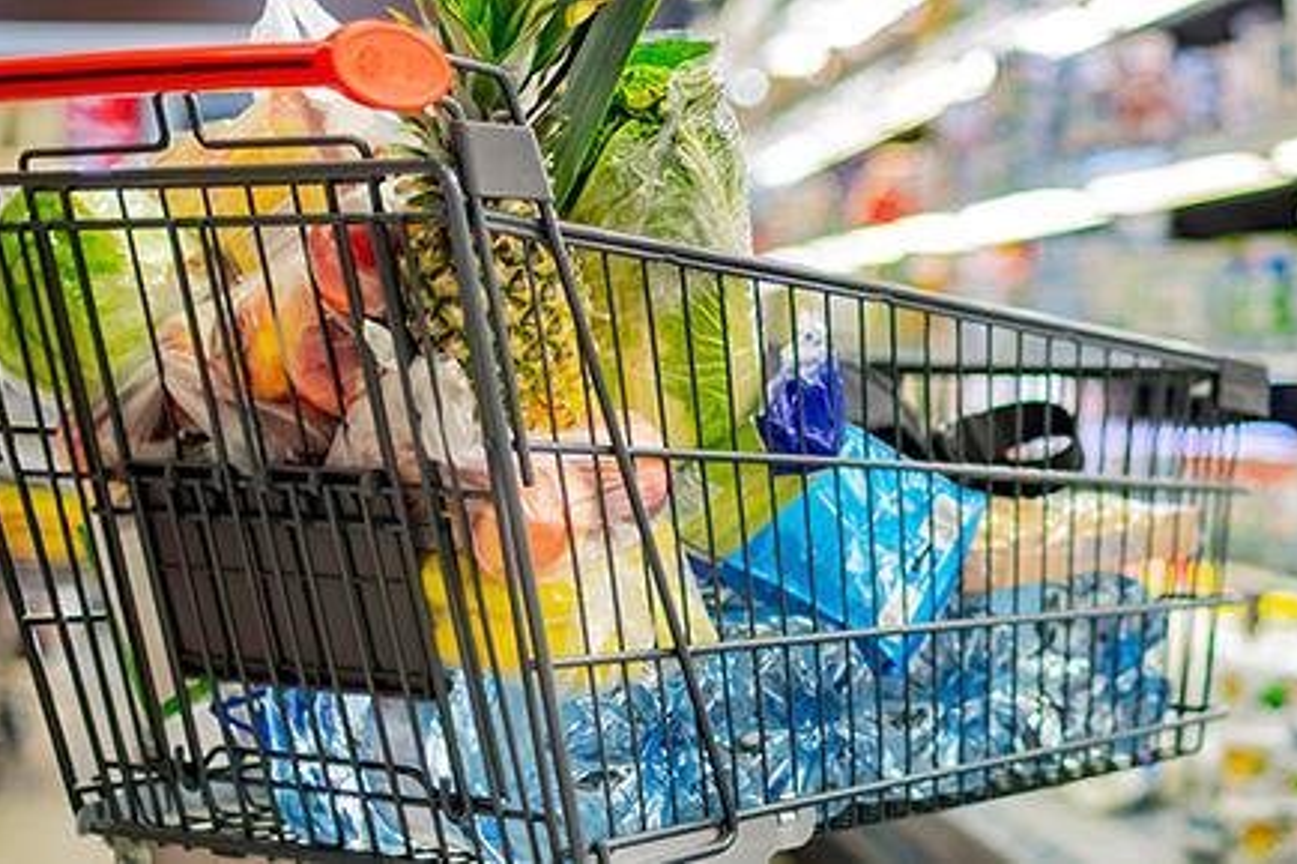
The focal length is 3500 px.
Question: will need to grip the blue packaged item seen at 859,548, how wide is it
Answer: Around 0.18 m

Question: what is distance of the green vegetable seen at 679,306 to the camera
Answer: Around 2.46 m

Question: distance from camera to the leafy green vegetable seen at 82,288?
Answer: Around 2.27 m

